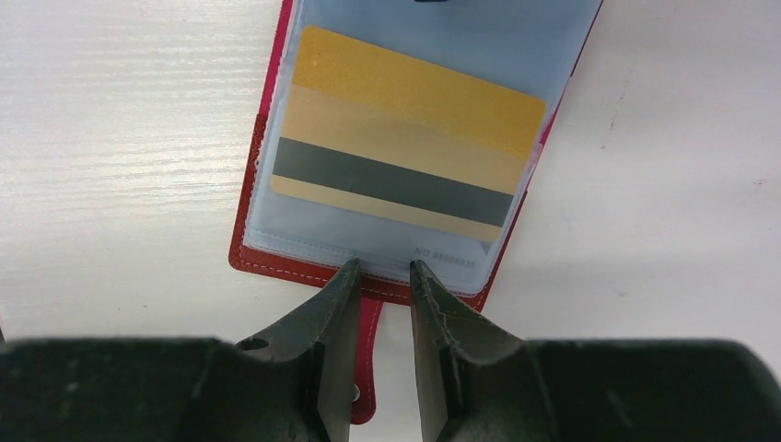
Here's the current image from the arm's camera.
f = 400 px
left/right distance from the fingertips to the gold credit card
Report lengths in millimeters. Use a full sentence.
Answer:
The lateral offset of the gold credit card from the gripper fingertips is 8 millimetres to the right.
How far past the fingertips, in the pointing direction, is the gold credit card in millimeters? Use a full sentence.
Answer:
Looking down the gripper's axis, the fingertips are behind the gold credit card by 24 millimetres.
